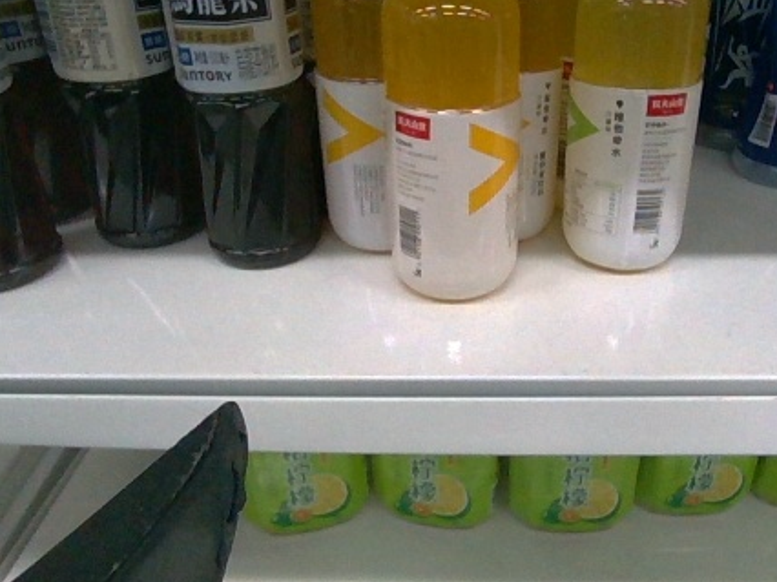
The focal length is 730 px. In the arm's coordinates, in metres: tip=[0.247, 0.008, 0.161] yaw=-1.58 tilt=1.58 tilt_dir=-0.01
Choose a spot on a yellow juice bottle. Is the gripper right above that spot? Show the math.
Yellow juice bottle: pixel (451, 4)
Where the gripper would land: below the picture
Error right in the picture ≈ -0.026 m
Error up in the picture ≈ 0.244 m
Picture right, in the arm's axes = (cos(yaw), sin(yaw)) = (cos(-1.58), sin(-1.58)) = (-0.009, -1.000)
Picture up, in the arm's axes = (-sin(yaw), cos(yaw)) = (1.000, -0.009)
Move = error right × picture right + error up × picture up = -0.026 × (-0.009, -1.000) + 0.244 × (1.000, -0.009) = (0.244, 0.024) m
Goal = tip + move = (0.247, 0.008) + (0.244, 0.024) = (0.491, 0.032) m
Distance to move = √(0.244² + 0.024²) = 0.245 m
Lined up (within 0.02 m)? 0.245 ≥ 0.02, so no
